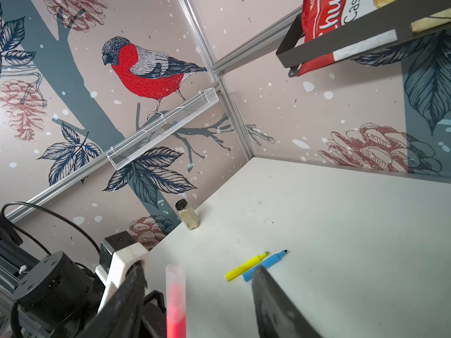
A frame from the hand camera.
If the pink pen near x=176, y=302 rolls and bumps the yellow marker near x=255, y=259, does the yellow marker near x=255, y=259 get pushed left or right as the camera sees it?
right
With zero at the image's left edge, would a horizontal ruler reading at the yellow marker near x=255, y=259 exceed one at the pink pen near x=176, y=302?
yes
